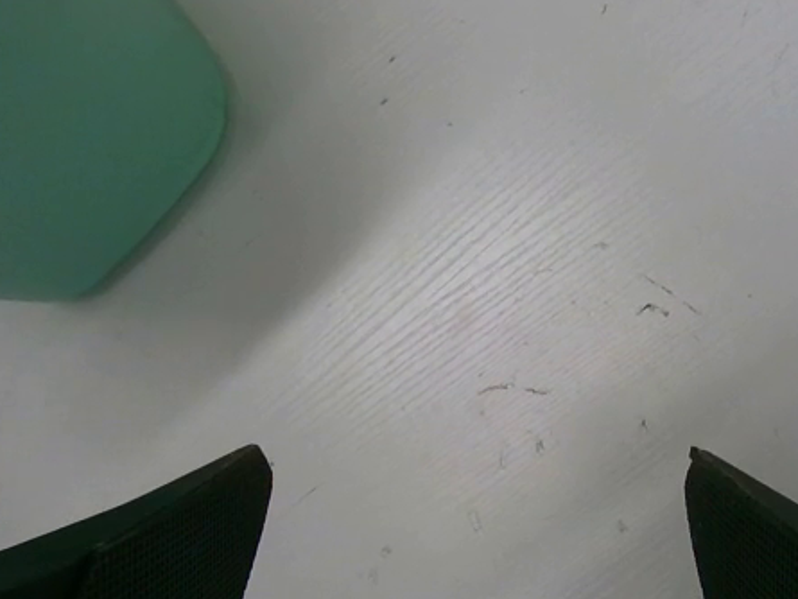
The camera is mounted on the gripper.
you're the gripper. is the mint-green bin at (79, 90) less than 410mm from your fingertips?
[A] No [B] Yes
[B] Yes
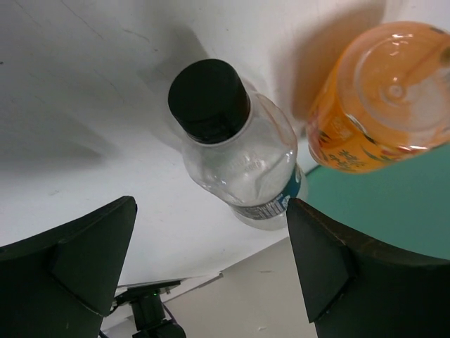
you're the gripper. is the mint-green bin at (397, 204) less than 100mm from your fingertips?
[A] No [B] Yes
[A] No
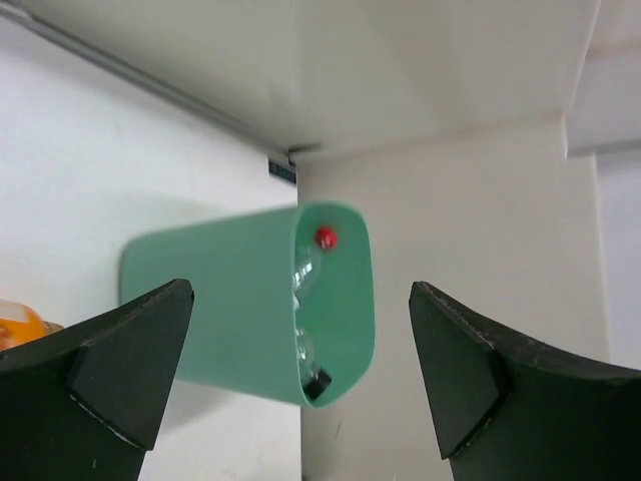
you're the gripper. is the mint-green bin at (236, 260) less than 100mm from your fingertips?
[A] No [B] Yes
[A] No
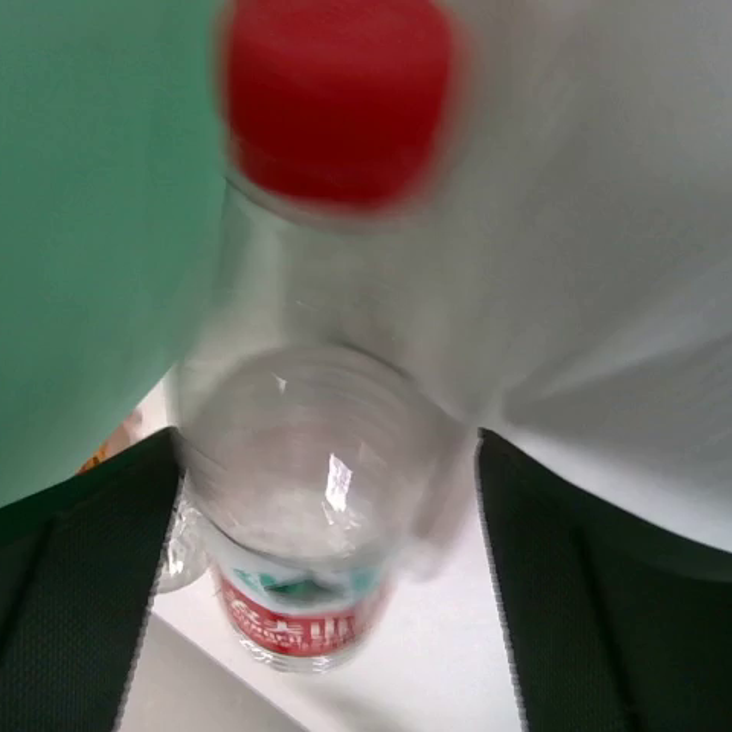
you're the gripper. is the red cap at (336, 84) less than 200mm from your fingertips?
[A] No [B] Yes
[B] Yes
